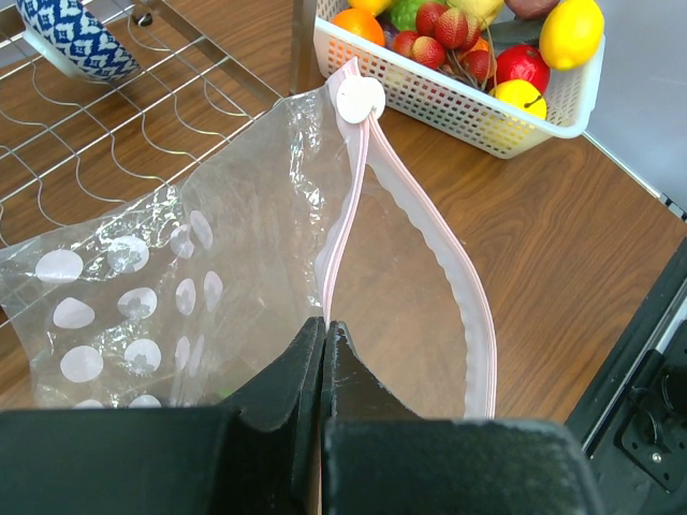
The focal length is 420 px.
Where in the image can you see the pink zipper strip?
(353, 197)

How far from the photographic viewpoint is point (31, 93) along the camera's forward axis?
431 mm

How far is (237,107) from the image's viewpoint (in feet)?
1.613

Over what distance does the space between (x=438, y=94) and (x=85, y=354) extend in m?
0.437

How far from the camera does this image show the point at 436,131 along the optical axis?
1.787ft

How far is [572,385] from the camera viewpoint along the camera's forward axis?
1.467 ft

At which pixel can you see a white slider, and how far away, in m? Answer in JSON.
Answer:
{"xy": [360, 99], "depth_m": 0.144}

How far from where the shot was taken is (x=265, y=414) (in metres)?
0.073

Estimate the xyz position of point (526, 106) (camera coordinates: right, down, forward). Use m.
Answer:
(0.208, -0.182, 0.491)

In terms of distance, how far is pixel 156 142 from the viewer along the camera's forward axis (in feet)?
1.476

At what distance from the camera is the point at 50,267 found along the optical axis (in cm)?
37.1

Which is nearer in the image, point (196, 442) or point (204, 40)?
point (196, 442)

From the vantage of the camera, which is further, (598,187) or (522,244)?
(598,187)

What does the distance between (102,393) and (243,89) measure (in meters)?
0.366

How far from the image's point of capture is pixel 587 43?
47.3cm

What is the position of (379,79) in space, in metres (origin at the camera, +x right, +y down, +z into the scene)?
(0.034, -0.211, 0.486)

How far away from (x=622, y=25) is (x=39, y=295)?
736 mm

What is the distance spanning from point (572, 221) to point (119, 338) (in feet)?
1.742

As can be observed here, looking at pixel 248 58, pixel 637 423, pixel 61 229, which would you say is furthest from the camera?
pixel 248 58
